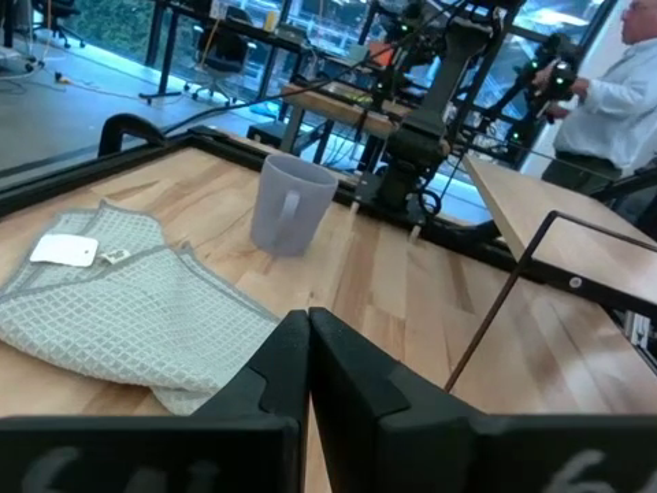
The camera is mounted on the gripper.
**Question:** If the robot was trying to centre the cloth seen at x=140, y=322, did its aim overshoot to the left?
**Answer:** no

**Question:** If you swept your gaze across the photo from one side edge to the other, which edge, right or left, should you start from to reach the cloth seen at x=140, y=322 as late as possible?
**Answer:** right

